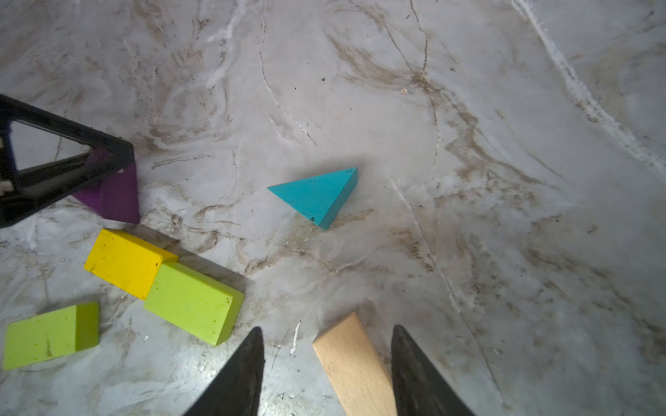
Prompt: Under 20 cm from my fingertips to the green brick at column 188, row 299?
Response: Yes.

Prompt: how far ahead of the gripper tips is the yellow brick at column 123, row 260 along its axis
Tell me briefly.
Response: Estimated 6.8 cm.

Prompt: What lateral offset do the fingertips have to make up to be aligned with the yellow brick at column 123, row 260? Tell me briefly.
Response: Maybe 14.7 cm left.

